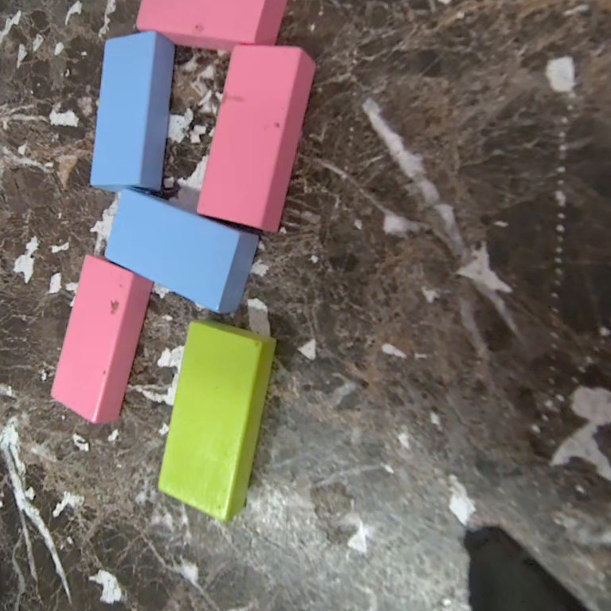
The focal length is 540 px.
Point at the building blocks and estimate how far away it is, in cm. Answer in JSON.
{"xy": [197, 223], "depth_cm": 20.1}
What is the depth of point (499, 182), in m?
0.164
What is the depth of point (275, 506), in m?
0.192
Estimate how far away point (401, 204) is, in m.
0.178
